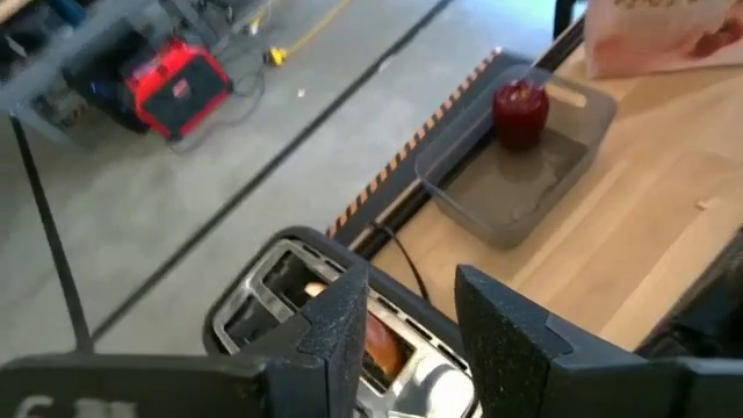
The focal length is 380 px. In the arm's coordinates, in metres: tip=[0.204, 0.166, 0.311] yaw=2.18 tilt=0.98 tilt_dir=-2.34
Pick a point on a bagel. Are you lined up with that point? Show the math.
Bagel: at (374, 340)
Going straight down, the gripper lands at: (461, 374)
Gap right in the picture ~ -0.052 m
Gap up in the picture ~ 0.022 m
Picture right, in the arm's axes = (cos(yaw), sin(yaw)) = (cos(2.18), sin(2.18)) = (-0.572, 0.820)
Picture up, in the arm's axes = (-sin(yaw), cos(yaw)) = (-0.820, -0.572)
Move = gap right * picture right + gap up * picture up = -0.052 * (-0.572, 0.820) + 0.022 * (-0.820, -0.572) = (0.012, -0.055) m
Target = tip + move = (0.204, 0.166) + (0.012, -0.055) = (0.216, 0.111) m
Length of the move = sqrt(0.012**2 + (-0.055)**2) = 0.056 m
Lined up (within 0.02 m)? 0.056 >= 0.02, so no
